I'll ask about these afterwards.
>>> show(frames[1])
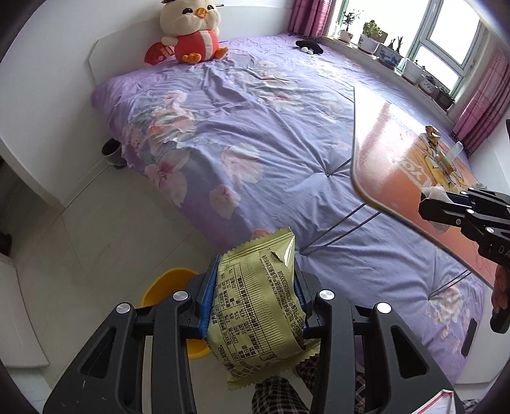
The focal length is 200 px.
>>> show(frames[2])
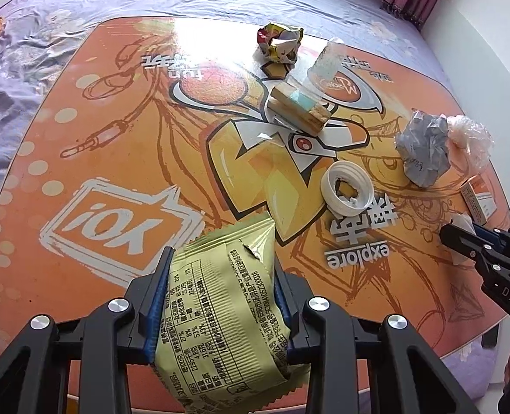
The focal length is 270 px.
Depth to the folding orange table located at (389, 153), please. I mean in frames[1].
21.4 centimetres

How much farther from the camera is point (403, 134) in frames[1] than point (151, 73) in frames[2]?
5.9 centimetres

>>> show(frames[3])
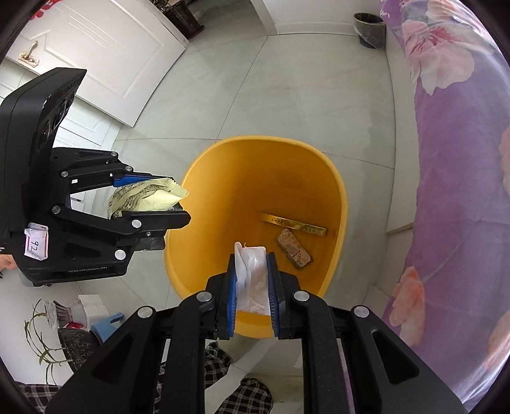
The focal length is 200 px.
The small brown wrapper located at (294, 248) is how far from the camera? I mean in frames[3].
39.3 centimetres

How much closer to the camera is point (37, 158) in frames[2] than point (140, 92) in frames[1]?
43.0 centimetres

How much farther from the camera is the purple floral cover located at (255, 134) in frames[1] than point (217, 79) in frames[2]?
32.5 centimetres

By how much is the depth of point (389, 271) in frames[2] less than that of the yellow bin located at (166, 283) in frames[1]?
29.7 centimetres

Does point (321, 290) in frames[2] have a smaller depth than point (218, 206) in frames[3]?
yes

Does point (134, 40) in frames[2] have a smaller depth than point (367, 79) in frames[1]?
yes

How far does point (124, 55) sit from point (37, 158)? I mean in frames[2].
13.6 centimetres

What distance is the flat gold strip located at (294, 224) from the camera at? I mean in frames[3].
39.3 centimetres

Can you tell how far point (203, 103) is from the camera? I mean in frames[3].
82.3 centimetres

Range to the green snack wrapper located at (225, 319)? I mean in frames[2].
7.7 centimetres

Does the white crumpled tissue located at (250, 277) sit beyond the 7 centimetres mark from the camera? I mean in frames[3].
yes

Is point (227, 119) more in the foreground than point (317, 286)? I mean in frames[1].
no

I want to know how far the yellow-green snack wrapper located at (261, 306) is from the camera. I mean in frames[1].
7.5 centimetres

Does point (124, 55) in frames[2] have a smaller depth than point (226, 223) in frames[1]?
yes

